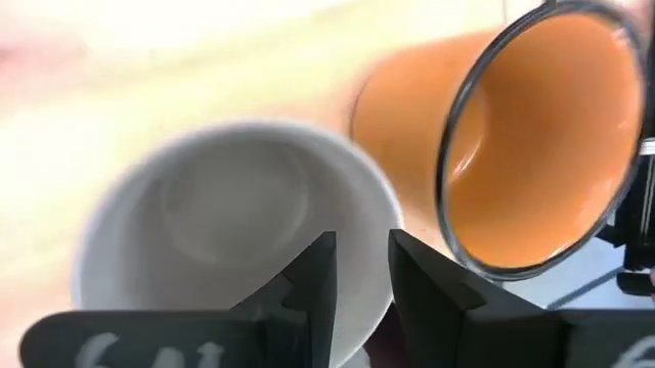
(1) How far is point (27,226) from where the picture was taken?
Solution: ~15.8 centimetres
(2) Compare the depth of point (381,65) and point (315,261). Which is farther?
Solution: point (381,65)
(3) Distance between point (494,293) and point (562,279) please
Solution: ~178.9 centimetres
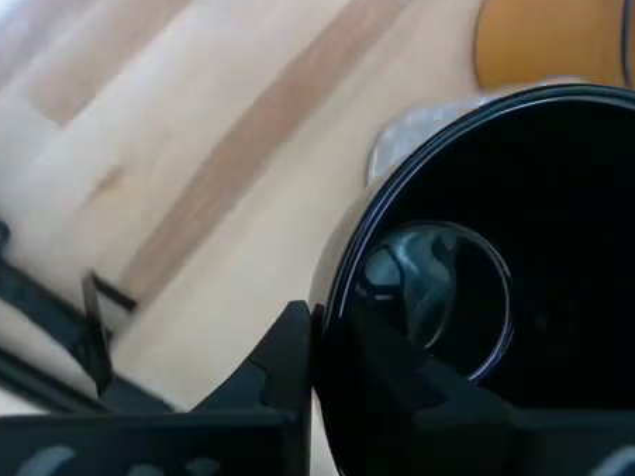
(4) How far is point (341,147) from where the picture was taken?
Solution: ~27.5 centimetres
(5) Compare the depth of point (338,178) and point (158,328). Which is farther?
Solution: point (338,178)
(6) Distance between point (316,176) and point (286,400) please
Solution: ~21.8 centimetres
